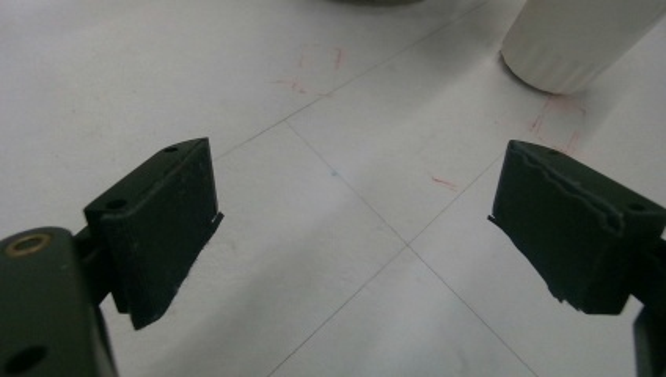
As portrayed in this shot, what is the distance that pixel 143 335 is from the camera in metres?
0.12

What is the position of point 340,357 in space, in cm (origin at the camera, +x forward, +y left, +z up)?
(12.8, -0.3, -6.4)

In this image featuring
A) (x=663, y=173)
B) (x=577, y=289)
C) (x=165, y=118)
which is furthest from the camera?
(x=663, y=173)

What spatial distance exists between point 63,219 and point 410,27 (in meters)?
0.23

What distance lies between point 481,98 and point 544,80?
0.04 meters

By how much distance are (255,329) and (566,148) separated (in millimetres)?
195

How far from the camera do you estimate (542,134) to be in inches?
7.90

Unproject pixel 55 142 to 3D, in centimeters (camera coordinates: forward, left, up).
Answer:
(15.9, 13.0, 2.2)

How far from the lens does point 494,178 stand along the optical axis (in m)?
0.18

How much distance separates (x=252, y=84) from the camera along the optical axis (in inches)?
7.62

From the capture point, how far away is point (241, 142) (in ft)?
0.57

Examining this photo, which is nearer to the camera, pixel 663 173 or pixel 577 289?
pixel 577 289

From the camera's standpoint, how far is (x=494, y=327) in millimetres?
141

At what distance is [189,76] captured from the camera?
0.19 m

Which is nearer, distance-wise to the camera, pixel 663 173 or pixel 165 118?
pixel 165 118

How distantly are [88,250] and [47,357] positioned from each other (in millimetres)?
28

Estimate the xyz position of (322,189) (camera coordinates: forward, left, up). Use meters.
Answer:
(0.165, 0.004, -0.001)

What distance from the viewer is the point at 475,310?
14.4 centimetres

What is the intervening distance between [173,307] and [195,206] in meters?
0.07

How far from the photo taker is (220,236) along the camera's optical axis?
0.480 feet

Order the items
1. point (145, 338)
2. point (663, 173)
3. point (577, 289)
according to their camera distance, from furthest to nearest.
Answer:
point (663, 173) → point (145, 338) → point (577, 289)

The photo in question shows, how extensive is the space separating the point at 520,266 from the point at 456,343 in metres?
0.05

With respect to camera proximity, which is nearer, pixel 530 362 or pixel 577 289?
pixel 577 289
